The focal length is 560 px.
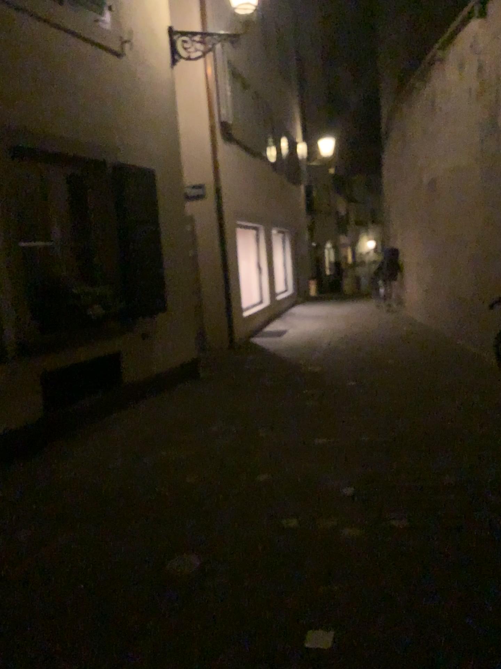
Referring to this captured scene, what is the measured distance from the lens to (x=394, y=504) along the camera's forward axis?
3254mm

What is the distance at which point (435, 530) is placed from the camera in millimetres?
2918

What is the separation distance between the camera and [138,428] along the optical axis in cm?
494

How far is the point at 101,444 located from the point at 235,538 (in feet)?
6.17

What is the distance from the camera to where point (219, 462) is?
4.17 metres

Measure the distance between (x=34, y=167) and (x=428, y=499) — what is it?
3.92 metres

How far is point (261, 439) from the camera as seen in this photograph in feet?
15.2

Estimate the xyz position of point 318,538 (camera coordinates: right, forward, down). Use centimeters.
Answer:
(36, 298, 111)

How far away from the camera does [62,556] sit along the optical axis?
2.94 meters

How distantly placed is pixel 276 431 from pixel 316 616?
8.13 ft

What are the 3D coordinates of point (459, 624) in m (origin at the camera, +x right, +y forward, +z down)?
(0.83, 2.24, 1.18)

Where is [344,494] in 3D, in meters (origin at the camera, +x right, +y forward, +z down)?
(0.58, 3.47, 1.02)

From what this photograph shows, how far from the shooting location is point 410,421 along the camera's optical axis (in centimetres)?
468

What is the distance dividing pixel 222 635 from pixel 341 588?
58 centimetres

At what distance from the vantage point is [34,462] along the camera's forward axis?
4.23 metres

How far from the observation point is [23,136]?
461 cm
